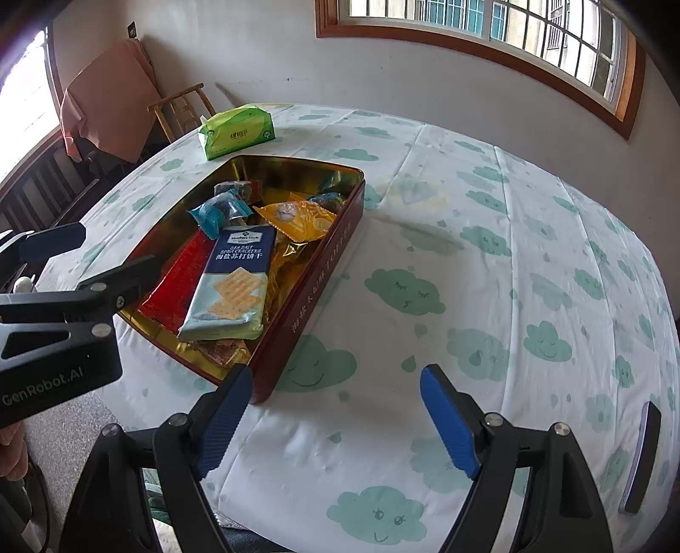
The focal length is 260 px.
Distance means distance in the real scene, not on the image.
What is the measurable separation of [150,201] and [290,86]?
1.223 m

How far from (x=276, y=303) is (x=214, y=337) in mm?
52

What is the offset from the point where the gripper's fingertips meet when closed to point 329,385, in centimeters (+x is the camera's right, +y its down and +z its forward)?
(-0.5, 2.8, 5.0)

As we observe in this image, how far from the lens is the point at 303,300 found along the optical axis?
0.180m

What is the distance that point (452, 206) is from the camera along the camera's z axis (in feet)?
0.958

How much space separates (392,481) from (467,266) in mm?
205

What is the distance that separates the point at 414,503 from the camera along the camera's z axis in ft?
0.417

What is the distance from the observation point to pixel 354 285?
0.742 feet

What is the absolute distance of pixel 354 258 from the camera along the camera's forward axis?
24.4cm

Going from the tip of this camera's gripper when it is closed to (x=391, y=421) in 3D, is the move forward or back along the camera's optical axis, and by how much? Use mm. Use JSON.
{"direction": "forward", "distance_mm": 33}

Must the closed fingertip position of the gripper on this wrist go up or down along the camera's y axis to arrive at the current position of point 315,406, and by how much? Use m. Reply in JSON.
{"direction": "down", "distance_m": 0.041}

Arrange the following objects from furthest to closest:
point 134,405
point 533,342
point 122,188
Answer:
point 122,188 → point 533,342 → point 134,405

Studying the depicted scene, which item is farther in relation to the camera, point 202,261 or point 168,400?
point 202,261

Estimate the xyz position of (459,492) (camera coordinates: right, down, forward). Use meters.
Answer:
(0.087, 0.138, 0.128)

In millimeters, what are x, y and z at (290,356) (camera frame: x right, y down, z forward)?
(-34, 47, 191)

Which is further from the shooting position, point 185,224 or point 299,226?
point 185,224

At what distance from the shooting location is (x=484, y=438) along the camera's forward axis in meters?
0.065

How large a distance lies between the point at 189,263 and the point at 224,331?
8.9 cm

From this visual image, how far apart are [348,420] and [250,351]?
8.2 centimetres

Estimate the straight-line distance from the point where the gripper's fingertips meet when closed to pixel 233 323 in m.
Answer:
0.070

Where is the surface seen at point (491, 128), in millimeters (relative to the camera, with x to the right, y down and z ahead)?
(692, -731, 822)

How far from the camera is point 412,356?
189 mm

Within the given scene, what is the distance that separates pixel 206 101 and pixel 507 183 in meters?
1.747

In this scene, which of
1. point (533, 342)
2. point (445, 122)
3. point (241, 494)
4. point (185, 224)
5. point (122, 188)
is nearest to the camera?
point (241, 494)

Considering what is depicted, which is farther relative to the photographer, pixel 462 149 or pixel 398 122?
pixel 398 122

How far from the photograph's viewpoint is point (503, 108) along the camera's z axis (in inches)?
28.37

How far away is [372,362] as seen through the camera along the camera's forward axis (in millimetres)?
187
